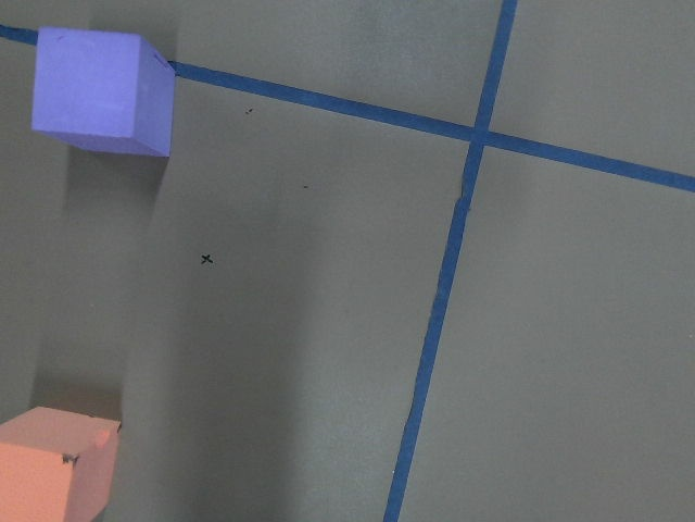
From where the picture was taken, point (x=79, y=386) is about 35.1 centimeters away.
From the lens, point (x=581, y=147) is about 35.1 centimeters away.
The z-distance from the camera to point (x=242, y=237) is 35.0 centimeters.
Point (x=96, y=361) is at a depth of 35.1 centimeters.
The estimated distance from point (x=242, y=237) to point (x=522, y=393) is 22.5 centimeters.
The scene depth at point (x=338, y=473) is 35.3 centimeters.
